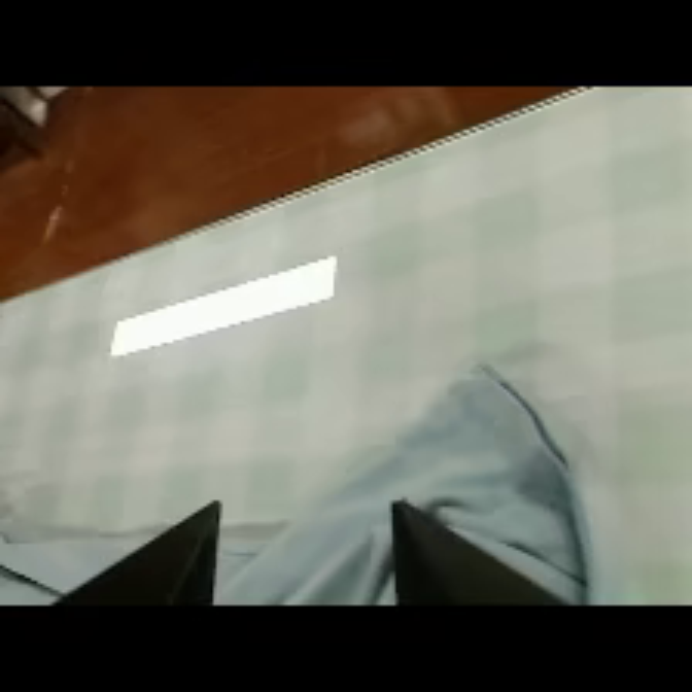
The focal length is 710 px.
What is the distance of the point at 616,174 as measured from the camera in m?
0.401

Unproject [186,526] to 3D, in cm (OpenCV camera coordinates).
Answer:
(-2.8, 3.5, 17.4)

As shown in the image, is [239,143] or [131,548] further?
[239,143]

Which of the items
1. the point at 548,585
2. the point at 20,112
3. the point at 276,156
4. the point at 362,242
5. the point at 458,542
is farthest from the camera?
the point at 20,112

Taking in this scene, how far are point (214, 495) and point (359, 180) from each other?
24.8 centimetres

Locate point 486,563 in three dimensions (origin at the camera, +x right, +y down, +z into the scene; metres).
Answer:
(0.039, 0.038, 0.150)

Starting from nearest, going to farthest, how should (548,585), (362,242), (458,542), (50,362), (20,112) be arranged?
1. (458,542)
2. (548,585)
3. (362,242)
4. (50,362)
5. (20,112)

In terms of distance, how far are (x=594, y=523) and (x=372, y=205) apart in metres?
0.264

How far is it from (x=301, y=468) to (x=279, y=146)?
1.241 meters

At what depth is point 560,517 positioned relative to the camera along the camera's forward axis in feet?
1.156

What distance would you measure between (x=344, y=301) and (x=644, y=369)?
0.644 ft

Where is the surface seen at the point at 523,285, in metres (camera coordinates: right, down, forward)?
(0.129, -0.058, 0.410)

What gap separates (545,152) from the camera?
432 millimetres

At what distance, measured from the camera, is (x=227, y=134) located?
1683 millimetres

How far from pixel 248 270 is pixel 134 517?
20.5 centimetres

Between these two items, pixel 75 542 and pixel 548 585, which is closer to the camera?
pixel 548 585

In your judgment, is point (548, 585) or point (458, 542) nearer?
point (458, 542)

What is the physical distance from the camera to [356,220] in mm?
501

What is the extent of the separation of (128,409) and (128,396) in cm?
1.1

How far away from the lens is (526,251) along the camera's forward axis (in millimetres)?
416

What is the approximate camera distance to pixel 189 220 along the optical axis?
1635 millimetres

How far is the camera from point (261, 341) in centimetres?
51.4

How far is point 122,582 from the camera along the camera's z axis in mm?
140
